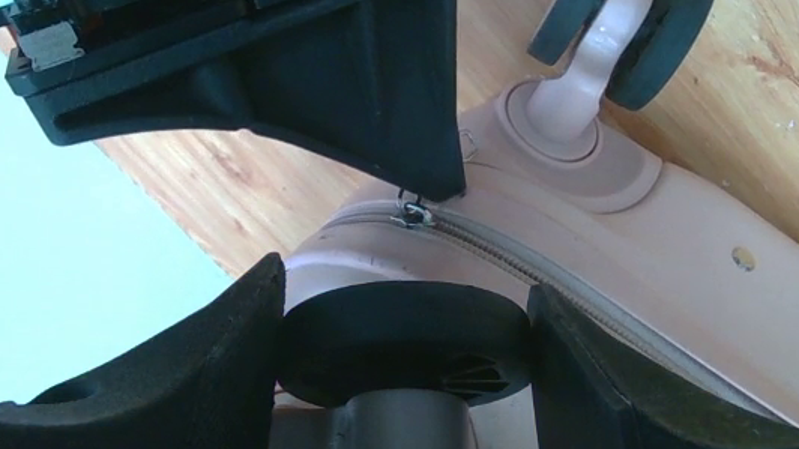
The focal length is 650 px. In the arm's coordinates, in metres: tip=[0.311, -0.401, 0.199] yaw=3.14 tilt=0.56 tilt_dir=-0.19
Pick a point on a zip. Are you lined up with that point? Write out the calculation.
Zip: pixel (442, 224)
Spot straight below the gripper: (421, 285)
Gap right in the image ≈ -0.019 m, ignoring height (the point only appears right of the landing spot because of the viewpoint)
Gap up in the image ≈ -0.027 m, ignoring height (the point only appears above the landing spot because of the viewpoint)
Image right, in the arm's axes = (cos(yaw), sin(yaw)) = (cos(3.14), sin(3.14)) = (-1.000, 0.002)
Image up, in the arm's axes = (-sin(yaw), cos(yaw)) = (-0.002, -1.000)
Move = gap right · image right + gap up · image up = -0.019 · (-1.000, 0.002) + (-0.027) · (-0.002, -1.000) = (0.019, 0.027) m
Goal = tip + move = (0.311, -0.401) + (0.019, 0.027) = (0.330, -0.374) m
Distance to move = √(0.019² + 0.027²) = 0.033 m
Lined up (within 0.02 m)? 0.033 ≥ 0.02, so no
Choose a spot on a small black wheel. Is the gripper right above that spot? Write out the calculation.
Small black wheel: pixel (388, 334)
Spot straight below the gripper: (421, 285)
Gap right in the image ≈ 0.010 m, ignoring height (the point only appears left of the landing spot because of the viewpoint)
Gap up in the image ≈ 0.019 m, ignoring height (the point only appears below the landing spot because of the viewpoint)
Image right, in the arm's axes = (cos(yaw), sin(yaw)) = (cos(3.14), sin(3.14)) = (-1.000, 0.002)
Image up, in the arm's axes = (-sin(yaw), cos(yaw)) = (-0.002, -1.000)
Move = gap right · image right + gap up · image up = 0.010 · (-1.000, 0.002) + 0.019 · (-0.002, -1.000) = (-0.010, -0.019) m
Goal = tip + move = (0.311, -0.401) + (-0.010, -0.019) = (0.301, -0.420) m
Distance to move = √((-0.010)² + (-0.019)²) = 0.021 m
Lined up (within 0.02 m)? 0.021 ≥ 0.02, so no
